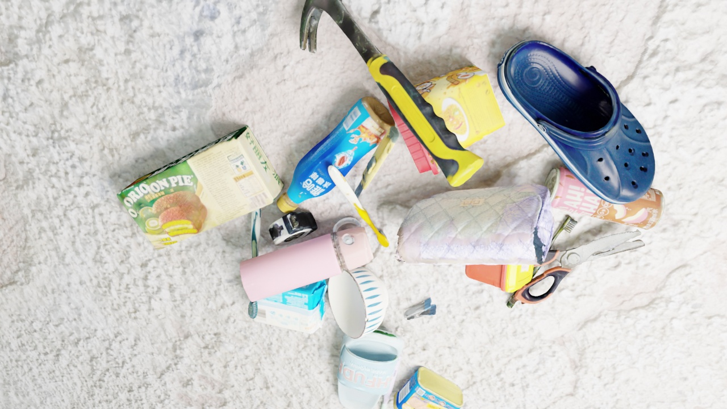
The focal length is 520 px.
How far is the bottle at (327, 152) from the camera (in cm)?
75.5
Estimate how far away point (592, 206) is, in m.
0.688
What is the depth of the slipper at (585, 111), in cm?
64.0
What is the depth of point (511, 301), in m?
0.799
